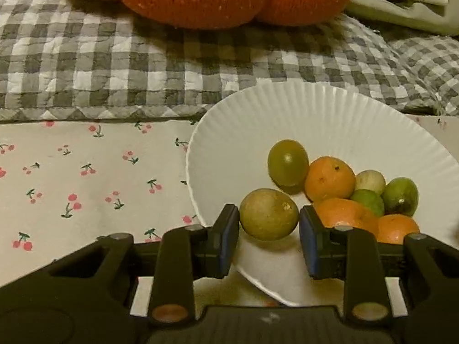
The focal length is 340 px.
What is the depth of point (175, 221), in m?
0.20
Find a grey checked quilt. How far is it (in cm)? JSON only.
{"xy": [23, 55], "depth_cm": 22.4}
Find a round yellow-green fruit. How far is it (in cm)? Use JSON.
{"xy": [268, 213], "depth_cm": 14.9}
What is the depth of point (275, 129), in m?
0.27
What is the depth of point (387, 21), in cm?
51.3
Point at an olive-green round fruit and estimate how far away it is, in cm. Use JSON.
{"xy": [288, 163], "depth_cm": 22.7}
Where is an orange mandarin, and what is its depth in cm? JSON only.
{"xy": [329, 179], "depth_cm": 22.5}
